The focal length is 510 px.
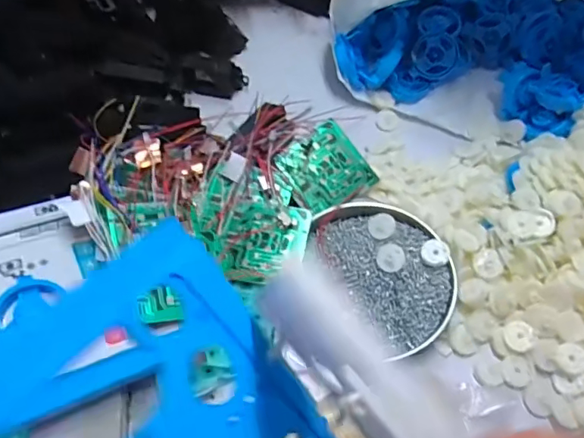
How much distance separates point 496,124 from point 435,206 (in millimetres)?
131

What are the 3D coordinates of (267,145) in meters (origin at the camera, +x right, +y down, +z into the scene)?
(-0.021, -0.064, 0.439)

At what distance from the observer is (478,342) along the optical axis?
0.384m

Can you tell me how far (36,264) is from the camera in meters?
0.386

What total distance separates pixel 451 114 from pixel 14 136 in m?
0.433

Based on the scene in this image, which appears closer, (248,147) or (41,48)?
(248,147)

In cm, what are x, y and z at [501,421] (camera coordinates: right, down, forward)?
(14.8, 14.3, 34.9)

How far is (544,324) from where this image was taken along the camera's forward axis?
0.373 m

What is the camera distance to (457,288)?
0.392 metres

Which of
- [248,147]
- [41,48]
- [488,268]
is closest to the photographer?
[488,268]

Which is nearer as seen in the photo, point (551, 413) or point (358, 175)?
point (551, 413)

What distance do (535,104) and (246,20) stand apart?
1.152 feet

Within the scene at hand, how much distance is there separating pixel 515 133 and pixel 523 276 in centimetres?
16.4

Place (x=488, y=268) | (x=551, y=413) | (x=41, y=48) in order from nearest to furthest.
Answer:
(x=551, y=413) < (x=488, y=268) < (x=41, y=48)

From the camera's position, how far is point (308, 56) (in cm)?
58.6

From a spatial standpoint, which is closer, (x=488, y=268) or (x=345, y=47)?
(x=488, y=268)

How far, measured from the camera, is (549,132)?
0.463m

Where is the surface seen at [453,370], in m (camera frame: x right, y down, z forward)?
(0.122, 0.114, 0.375)

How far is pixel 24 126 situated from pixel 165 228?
203mm

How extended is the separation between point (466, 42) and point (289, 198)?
0.282 meters

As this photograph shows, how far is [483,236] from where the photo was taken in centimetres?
41.1

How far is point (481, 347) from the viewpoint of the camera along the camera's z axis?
38.1 centimetres

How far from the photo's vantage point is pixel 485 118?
518 mm
